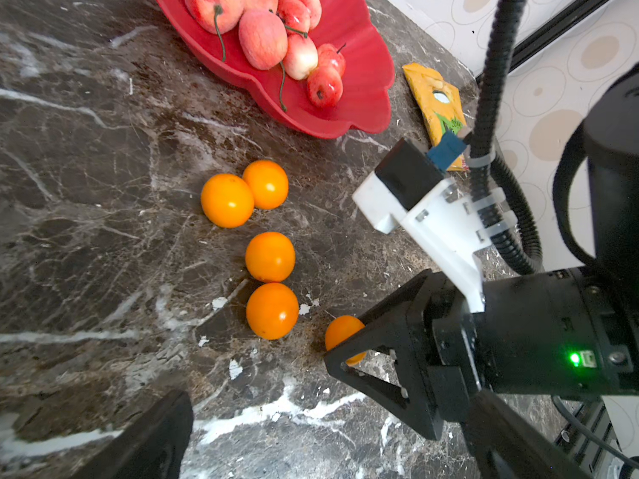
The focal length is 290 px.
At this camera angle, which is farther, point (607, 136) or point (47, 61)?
point (47, 61)

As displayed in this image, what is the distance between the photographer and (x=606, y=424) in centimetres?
52.9

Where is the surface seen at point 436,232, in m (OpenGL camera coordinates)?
(0.065, 0.004, -0.156)

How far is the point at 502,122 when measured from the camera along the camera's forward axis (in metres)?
0.72

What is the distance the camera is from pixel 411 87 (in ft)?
1.47

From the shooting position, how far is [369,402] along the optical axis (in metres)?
0.23

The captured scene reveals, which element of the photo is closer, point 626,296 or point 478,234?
point 626,296

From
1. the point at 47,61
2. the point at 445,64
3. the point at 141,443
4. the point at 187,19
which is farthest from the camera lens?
the point at 445,64

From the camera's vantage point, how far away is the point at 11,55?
0.16 metres

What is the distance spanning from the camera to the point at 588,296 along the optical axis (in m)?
0.12

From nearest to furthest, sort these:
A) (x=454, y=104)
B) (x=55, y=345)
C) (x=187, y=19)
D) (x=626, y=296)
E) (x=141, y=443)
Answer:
(x=141, y=443) → (x=626, y=296) → (x=55, y=345) → (x=187, y=19) → (x=454, y=104)

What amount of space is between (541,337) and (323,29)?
347 mm

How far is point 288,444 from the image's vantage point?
0.598ft

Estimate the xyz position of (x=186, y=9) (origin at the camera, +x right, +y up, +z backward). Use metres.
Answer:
(-0.101, 0.164, -0.224)

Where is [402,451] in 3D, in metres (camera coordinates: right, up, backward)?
(0.069, -0.165, -0.233)

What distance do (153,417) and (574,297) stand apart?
167 millimetres

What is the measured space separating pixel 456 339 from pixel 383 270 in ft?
0.53

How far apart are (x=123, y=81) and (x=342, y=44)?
0.759 feet

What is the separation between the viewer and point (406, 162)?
0.502 ft

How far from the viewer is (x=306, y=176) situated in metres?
0.26

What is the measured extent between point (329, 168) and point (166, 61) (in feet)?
0.50

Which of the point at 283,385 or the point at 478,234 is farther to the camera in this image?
the point at 283,385

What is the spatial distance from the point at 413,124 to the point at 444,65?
0.894 feet
